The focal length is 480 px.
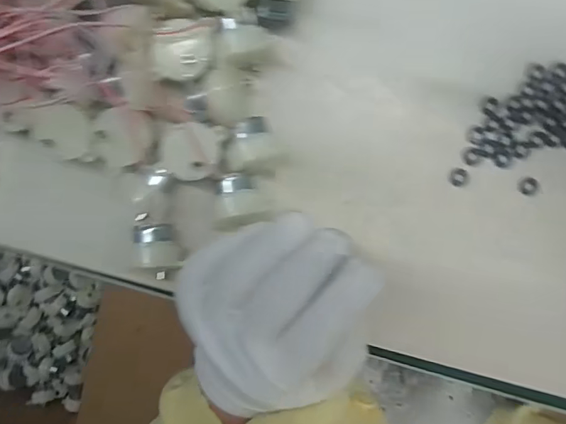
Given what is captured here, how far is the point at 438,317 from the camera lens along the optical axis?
0.950ft

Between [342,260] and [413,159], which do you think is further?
[413,159]

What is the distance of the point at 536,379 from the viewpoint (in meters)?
0.288

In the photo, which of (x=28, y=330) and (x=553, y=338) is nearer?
(x=553, y=338)

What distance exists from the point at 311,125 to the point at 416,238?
0.092 metres

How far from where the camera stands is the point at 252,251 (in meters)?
0.236

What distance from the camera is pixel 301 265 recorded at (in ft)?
0.747

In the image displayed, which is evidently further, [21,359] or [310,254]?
[21,359]

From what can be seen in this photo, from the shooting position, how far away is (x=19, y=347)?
2.179ft

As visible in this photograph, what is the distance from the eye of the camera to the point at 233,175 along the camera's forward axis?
0.268 meters

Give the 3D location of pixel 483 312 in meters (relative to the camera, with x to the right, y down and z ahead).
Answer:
(0.119, 0.059, 0.290)

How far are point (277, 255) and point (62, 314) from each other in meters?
0.540

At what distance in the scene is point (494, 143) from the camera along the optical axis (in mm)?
283

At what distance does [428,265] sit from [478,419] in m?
0.092

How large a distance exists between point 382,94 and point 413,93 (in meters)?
0.018

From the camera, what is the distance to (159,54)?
0.840 ft

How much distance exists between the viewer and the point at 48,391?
0.674 m

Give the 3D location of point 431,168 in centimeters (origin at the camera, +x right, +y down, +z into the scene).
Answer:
(8.8, -2.6, 28.7)

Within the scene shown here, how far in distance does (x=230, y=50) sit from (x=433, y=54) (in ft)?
0.409

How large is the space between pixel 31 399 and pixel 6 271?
183 millimetres

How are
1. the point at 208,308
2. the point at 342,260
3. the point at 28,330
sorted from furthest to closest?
1. the point at 28,330
2. the point at 208,308
3. the point at 342,260

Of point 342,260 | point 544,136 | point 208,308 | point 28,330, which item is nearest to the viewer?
point 342,260

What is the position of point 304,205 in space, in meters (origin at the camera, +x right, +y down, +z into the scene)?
(0.013, -0.004, 0.289)
